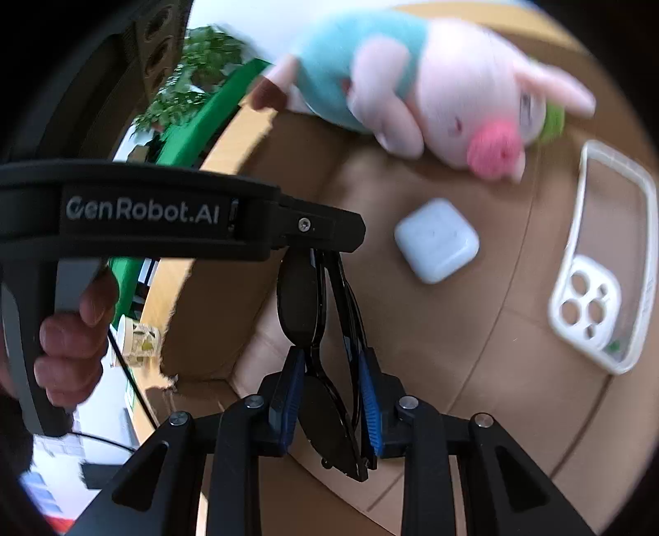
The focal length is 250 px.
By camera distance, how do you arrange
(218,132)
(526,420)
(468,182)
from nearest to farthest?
(526,420) < (468,182) < (218,132)

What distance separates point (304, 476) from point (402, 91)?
0.269m

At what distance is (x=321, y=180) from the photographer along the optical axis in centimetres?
20.1

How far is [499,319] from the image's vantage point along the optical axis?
0.434 feet

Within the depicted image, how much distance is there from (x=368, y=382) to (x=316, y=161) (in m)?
0.171

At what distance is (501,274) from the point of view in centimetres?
13.7

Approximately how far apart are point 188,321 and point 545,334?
245mm

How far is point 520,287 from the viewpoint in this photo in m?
0.128

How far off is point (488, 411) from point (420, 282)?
100mm

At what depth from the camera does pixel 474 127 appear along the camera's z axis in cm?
9.8

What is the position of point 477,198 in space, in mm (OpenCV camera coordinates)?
(106, -63, 154)

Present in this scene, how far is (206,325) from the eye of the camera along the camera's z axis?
0.587 ft

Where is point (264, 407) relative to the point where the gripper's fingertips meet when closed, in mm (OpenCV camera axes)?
(-23, 4, -55)

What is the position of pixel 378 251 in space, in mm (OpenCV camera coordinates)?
(35, -25, 188)

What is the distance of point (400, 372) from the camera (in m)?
0.159

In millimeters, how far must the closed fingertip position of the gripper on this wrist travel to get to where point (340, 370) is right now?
55

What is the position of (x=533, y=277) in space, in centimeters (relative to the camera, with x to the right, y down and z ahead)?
(13.0, -0.5, 12.4)

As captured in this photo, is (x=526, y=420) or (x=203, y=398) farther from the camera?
(x=203, y=398)

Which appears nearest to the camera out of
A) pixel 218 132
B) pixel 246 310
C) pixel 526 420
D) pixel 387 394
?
pixel 387 394

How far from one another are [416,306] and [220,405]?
177 mm

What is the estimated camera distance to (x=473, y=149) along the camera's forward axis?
110 millimetres

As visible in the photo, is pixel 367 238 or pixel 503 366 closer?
pixel 503 366

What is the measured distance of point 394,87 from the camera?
100 millimetres

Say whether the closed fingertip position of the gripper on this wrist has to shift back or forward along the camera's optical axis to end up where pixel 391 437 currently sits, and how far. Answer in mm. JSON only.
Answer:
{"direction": "back", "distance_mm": 65}

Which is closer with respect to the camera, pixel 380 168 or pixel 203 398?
pixel 203 398

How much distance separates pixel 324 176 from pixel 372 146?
61 millimetres

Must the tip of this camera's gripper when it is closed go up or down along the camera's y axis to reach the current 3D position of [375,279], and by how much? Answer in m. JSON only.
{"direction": "up", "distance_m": 0.041}
